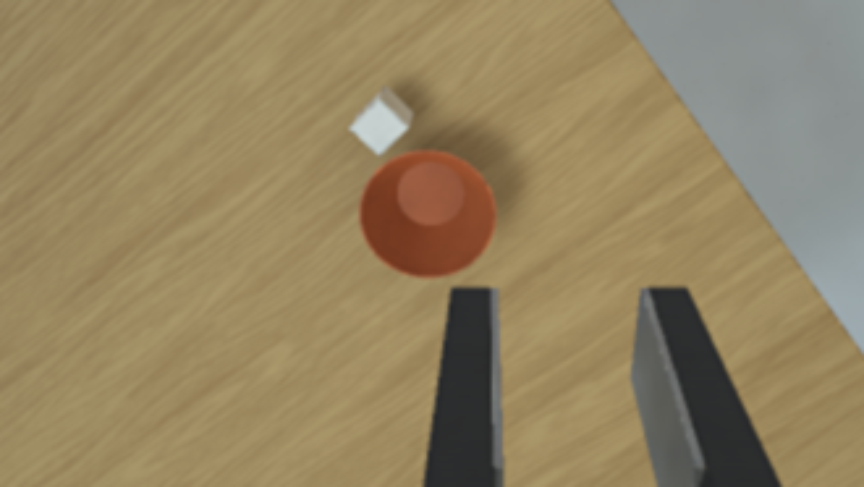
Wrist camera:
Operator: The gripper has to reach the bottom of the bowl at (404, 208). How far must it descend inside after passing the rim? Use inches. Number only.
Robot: 1.6
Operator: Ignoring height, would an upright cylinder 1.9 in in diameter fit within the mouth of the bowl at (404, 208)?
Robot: yes
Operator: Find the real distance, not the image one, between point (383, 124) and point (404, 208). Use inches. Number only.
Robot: 3.2
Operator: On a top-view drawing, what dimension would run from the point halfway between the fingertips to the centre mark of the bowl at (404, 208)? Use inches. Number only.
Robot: 4.8
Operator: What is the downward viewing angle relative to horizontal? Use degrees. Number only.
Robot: 66
